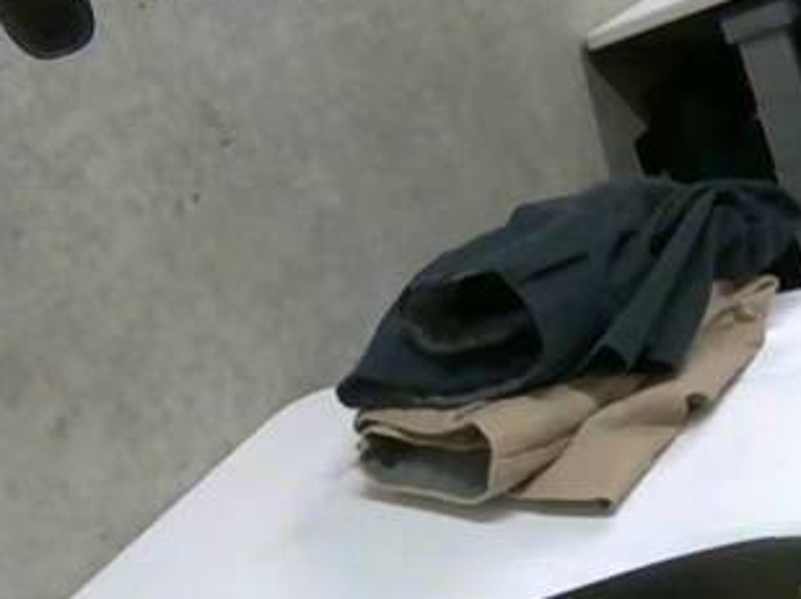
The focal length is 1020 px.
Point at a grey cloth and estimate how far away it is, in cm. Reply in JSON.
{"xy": [594, 278], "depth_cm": 57.4}
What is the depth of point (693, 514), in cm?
50.1
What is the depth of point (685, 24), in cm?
172.3
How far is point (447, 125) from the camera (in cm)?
131.1
